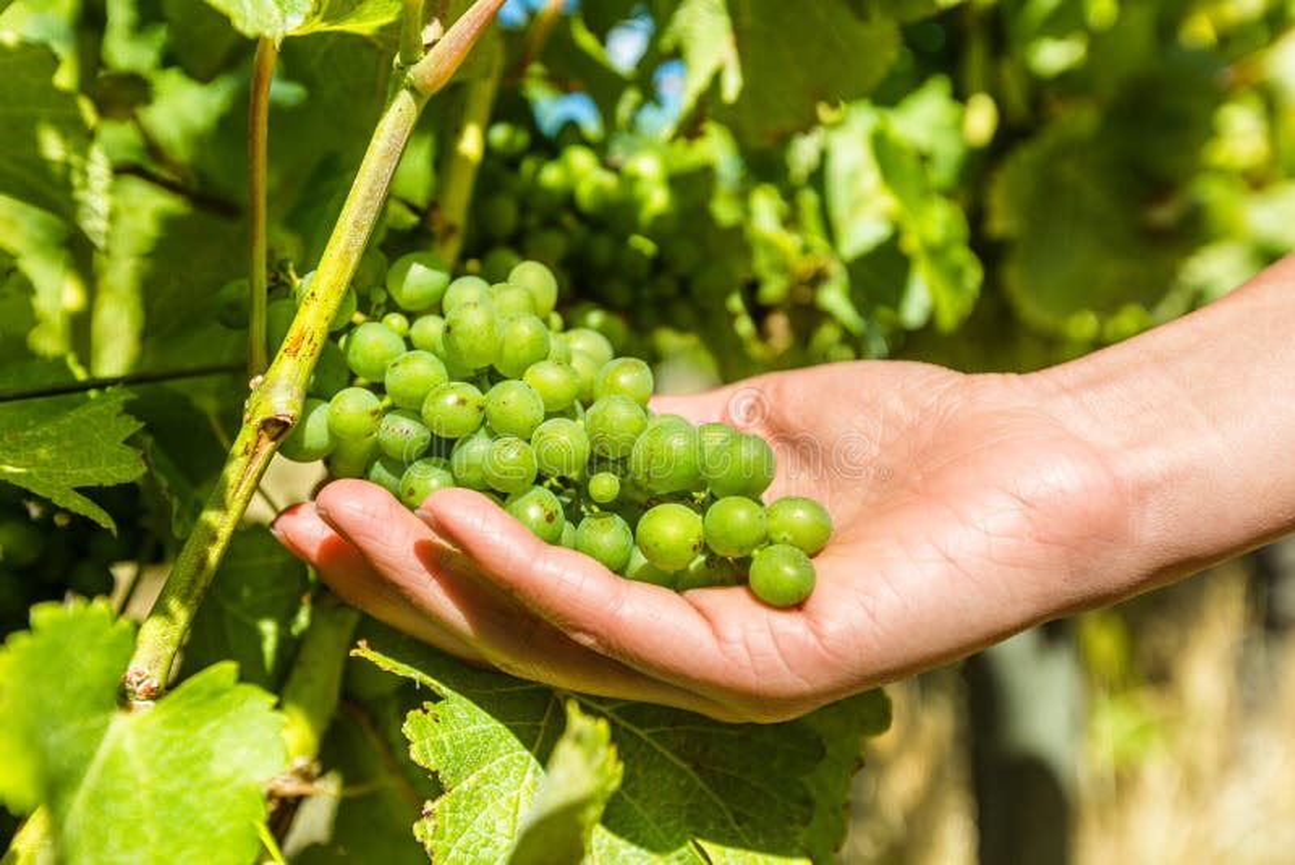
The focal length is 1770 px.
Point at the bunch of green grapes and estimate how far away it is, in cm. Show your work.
Location: (543, 433)
Edge pixels: (271, 306), (810, 554)
Span in the image = √((810 − 271)² + (554 − 306)²) = 593 px
Actual span ≈ 11.8 cm
Depth = focal length × actual span / span in the image = 1770 × 11.8 / 593 = 35.2 cm
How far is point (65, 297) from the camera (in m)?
0.441
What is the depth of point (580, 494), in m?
0.358
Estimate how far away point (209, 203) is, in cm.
45.8
